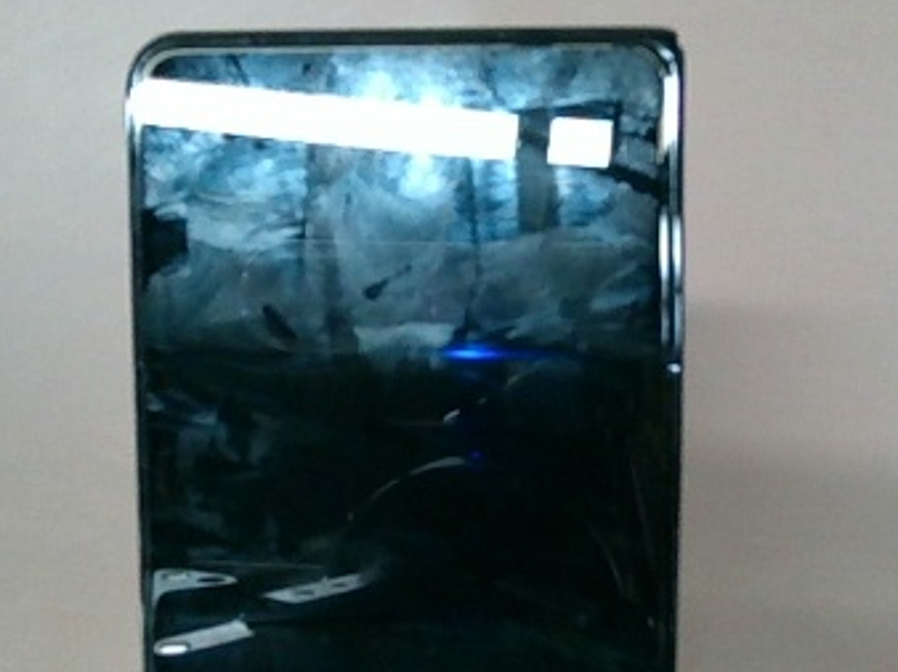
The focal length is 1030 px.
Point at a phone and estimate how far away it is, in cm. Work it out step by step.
Position in the image: (407, 240)
Endpoints: (142, 513), (676, 513)
Size in pixels = 676 - 142 = 534 px
Physical size ≈ 6.9 cm
Distance from the camera = focal length * physical size / size in pixels = 1030 * 6.9 / 534 = 13.3 cm
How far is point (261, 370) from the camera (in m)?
0.13
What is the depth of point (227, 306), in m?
0.13
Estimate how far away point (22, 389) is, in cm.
33.2
